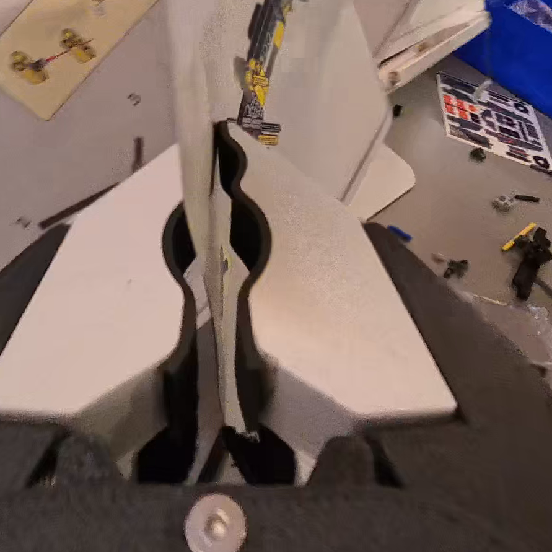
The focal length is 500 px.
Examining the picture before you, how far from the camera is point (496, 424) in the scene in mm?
70

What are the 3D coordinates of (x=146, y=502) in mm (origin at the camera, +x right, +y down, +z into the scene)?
(-14, 22, 55)

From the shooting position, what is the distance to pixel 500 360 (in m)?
0.078

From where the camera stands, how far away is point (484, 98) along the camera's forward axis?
724mm

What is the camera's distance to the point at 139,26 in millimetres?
201

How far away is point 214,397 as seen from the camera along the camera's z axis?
1.156 feet

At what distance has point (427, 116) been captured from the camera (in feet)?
2.125

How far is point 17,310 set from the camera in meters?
0.076

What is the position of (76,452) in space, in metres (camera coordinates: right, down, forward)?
(-0.024, 0.020, 0.062)

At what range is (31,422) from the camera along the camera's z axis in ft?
0.211

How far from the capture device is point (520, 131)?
702mm
